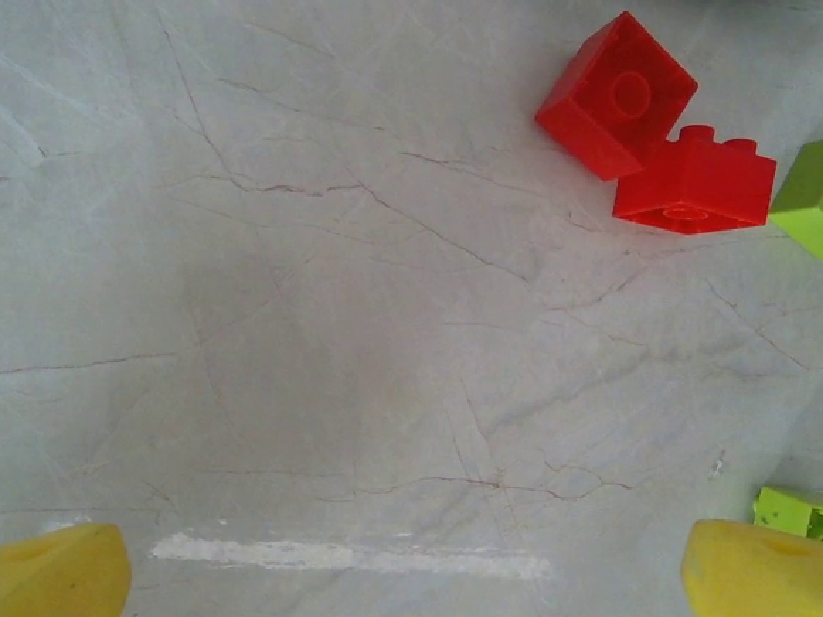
### Should the gripper go up or down in the onboard camera view so it's aimed squarely at the red lego at <616, 99>?
Direction: up.

### What's the distance from the claw tips to the square green lego at <815, 208>?
It's 18.3 centimetres.

### Could you work out how far sideways the hand must move to line up with the red lego at <616, 99>?
Roughly 6.1 centimetres right for the red lego at <616, 99>.

